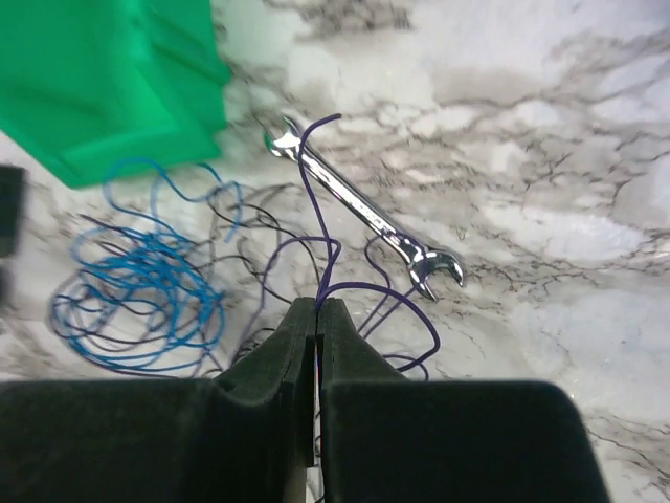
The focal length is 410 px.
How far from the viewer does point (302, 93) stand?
252 millimetres

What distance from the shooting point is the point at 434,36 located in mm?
225

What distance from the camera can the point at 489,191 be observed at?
221 mm

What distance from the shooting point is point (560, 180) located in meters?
0.210

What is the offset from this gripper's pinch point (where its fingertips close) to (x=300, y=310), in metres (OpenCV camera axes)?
(-0.005, -0.002, -0.023)

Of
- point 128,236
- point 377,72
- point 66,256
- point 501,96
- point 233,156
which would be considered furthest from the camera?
point 66,256

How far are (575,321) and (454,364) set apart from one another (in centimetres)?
6.7

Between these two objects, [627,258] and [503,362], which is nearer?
[627,258]

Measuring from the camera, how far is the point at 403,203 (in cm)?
23.6

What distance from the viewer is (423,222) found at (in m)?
0.233

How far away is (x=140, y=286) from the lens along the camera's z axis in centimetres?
28.6

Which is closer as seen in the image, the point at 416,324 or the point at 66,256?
the point at 416,324

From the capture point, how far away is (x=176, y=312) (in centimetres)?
28.0

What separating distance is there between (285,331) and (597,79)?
0.662 ft

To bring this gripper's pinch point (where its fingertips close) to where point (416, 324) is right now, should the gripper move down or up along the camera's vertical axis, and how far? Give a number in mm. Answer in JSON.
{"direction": "down", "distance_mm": 21}

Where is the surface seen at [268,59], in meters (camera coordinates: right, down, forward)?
(-0.044, -0.123, 0.258)

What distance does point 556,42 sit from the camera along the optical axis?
0.206 metres

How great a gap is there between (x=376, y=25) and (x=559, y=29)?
0.096 meters

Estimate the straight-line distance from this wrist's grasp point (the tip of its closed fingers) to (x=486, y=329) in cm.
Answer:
11.9

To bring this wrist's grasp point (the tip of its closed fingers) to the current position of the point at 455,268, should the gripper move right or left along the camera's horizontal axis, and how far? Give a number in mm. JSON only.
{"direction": "right", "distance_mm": 71}

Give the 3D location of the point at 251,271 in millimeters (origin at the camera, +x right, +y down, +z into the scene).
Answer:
(-57, 12, 271)

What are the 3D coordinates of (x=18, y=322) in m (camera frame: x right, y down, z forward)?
(-0.273, 0.059, 0.347)

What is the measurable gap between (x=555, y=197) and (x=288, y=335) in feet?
0.565

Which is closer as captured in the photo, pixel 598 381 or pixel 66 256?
pixel 598 381

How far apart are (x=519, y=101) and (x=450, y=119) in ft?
0.117

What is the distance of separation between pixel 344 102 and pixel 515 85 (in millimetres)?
94

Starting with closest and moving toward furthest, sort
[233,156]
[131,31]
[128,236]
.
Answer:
[131,31] < [233,156] < [128,236]
